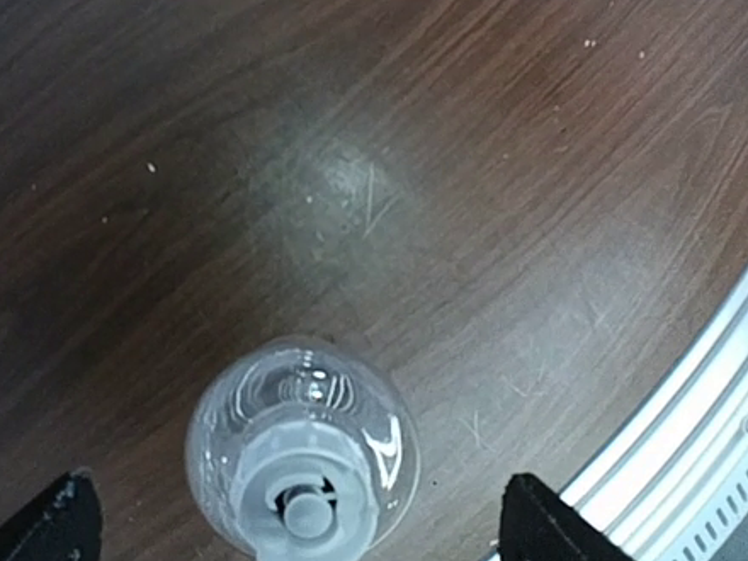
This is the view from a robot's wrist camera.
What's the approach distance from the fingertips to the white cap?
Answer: 36 mm.
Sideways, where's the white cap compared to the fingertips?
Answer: Right by 1 mm.
